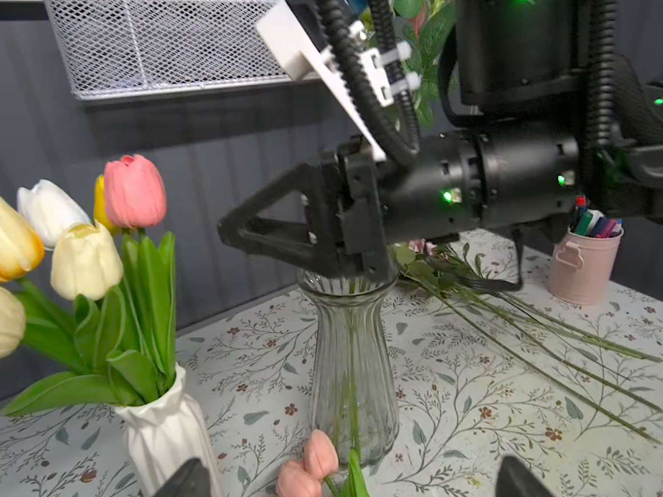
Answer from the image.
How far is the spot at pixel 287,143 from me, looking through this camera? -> 26.5 inches
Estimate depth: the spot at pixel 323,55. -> 8.1 inches
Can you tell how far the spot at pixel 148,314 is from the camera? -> 10.5 inches
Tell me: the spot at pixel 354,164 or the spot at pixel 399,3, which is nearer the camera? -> the spot at pixel 354,164
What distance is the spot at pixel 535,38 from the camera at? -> 6.8 inches
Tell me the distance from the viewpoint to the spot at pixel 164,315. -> 10.7 inches
